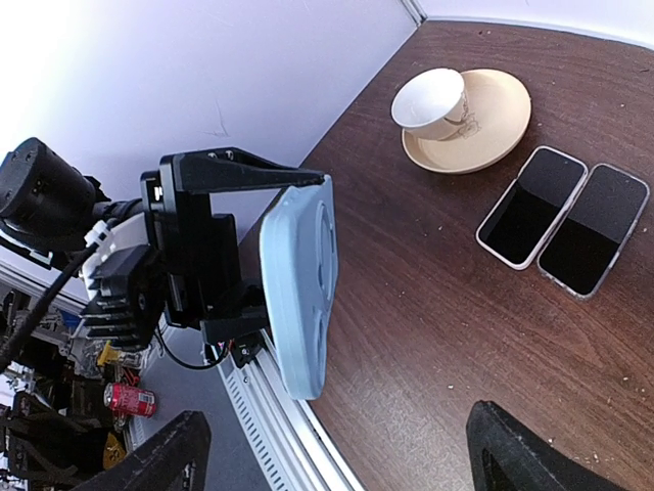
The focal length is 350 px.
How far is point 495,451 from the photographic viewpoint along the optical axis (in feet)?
0.235

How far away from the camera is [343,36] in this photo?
661 mm

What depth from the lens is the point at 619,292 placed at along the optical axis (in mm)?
253

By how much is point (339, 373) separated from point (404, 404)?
0.332 ft

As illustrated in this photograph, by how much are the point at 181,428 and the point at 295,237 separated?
0.068 meters

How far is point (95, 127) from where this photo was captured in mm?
508

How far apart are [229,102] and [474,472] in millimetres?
682

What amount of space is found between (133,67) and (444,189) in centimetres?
56.4

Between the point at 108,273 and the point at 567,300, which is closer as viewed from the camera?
the point at 108,273

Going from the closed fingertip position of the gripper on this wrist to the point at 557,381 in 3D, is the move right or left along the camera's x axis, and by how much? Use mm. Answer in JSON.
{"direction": "right", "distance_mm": 212}

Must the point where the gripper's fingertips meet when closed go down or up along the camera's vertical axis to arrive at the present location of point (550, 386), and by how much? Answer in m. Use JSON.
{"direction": "down", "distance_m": 0.081}

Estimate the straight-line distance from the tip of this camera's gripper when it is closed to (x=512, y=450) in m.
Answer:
0.050

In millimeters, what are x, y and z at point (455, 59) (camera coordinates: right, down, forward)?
(226, -335, 547)

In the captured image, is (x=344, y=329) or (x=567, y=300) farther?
(x=344, y=329)

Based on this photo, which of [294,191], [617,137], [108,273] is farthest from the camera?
[617,137]

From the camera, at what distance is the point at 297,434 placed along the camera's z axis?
0.417 metres

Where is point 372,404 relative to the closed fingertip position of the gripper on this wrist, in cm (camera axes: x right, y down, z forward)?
(4.6, 13.5, 28.4)

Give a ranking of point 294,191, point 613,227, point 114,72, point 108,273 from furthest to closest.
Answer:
point 114,72, point 613,227, point 294,191, point 108,273

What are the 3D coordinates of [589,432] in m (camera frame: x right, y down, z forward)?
(0.232, 0.170, 0.219)

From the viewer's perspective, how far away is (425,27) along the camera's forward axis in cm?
65.6

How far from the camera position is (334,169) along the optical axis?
0.620 meters

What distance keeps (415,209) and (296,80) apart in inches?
15.66

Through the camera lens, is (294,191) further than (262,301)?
No

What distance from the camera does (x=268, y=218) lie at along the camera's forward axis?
11.4 centimetres

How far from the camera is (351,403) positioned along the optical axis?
39.3 centimetres

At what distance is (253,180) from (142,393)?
0.708 metres

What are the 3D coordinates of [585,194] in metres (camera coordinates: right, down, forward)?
(0.276, -0.052, 0.306)
